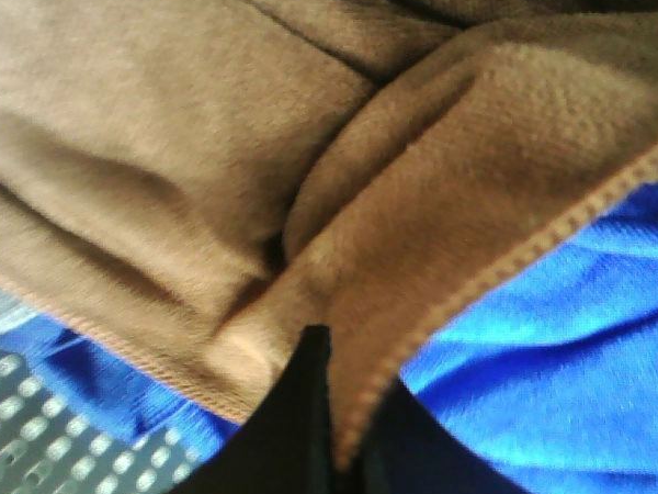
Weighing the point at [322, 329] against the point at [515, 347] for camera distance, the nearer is the point at [322, 329].
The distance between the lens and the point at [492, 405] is 169 mm.
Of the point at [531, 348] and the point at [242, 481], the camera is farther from the point at [531, 348].
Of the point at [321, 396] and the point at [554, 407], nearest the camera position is the point at [321, 396].
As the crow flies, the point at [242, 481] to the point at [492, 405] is 122 mm.
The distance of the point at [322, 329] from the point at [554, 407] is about 90 mm.
